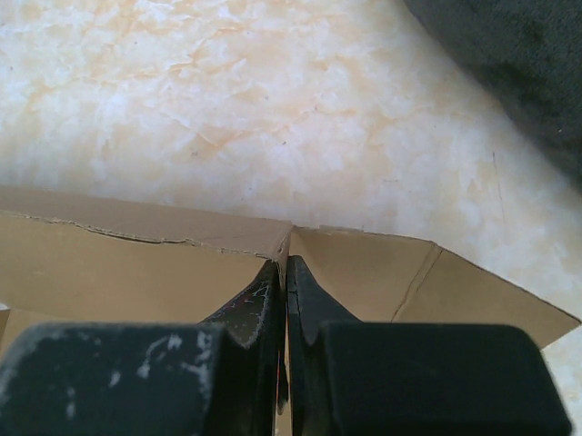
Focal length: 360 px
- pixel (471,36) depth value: 24.4cm.
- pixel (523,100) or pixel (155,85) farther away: Pixel (155,85).
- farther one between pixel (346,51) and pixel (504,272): Pixel (346,51).
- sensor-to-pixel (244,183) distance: 33.3cm.
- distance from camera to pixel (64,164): 35.0cm.
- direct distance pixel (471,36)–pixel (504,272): 19.0cm.
